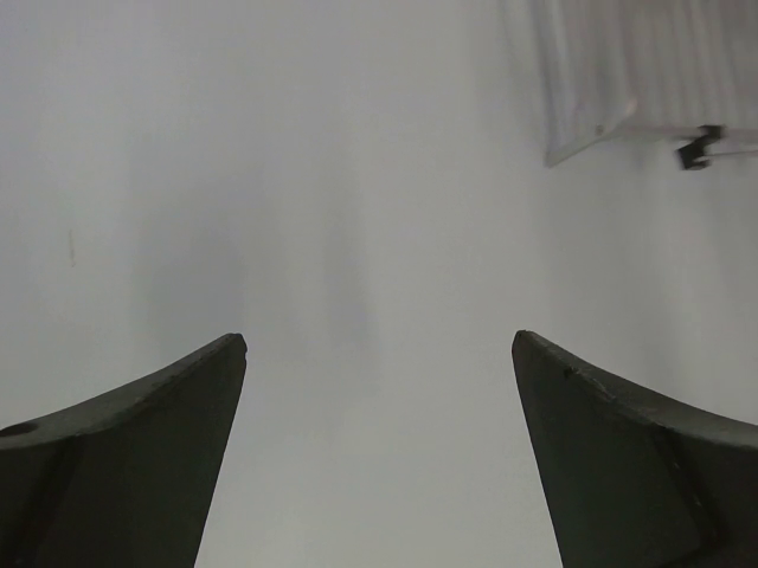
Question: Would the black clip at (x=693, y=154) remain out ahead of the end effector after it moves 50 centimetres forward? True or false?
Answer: False

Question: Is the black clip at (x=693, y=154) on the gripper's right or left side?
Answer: Right

